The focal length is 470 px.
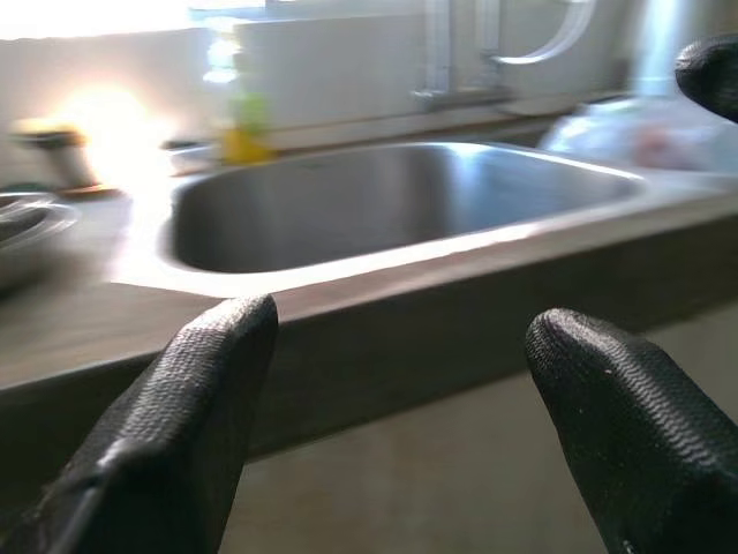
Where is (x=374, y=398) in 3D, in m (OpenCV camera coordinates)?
(0.002, 0.067, 0.255)

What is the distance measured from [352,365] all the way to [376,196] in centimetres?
52.0

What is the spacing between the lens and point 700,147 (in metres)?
0.505

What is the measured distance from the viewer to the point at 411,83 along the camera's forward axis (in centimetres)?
76.3

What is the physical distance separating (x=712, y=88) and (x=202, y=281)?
0.264m

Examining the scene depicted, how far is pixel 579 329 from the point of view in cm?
8.6

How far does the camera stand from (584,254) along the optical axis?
270 millimetres

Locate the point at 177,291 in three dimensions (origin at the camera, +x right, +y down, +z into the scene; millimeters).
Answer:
(-111, 10, 268)

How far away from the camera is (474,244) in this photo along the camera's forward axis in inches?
11.75

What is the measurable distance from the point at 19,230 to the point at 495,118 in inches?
29.04

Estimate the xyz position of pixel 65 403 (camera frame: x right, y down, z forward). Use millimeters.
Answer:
(-132, 56, 202)

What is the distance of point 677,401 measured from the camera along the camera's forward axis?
0.209 feet

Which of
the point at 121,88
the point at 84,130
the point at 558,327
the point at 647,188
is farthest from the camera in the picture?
the point at 121,88

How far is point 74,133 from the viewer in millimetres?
541

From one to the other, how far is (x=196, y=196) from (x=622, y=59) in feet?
2.660

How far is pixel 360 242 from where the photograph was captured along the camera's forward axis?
747 millimetres

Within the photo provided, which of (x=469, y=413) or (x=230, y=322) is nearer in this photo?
(x=230, y=322)

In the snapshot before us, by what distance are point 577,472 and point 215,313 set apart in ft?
0.232

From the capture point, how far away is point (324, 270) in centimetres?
27.9

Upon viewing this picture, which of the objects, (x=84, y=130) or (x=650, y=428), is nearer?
(x=650, y=428)

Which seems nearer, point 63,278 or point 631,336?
point 631,336

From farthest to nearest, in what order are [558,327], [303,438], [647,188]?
[647,188] > [303,438] > [558,327]

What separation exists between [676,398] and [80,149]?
0.641 m
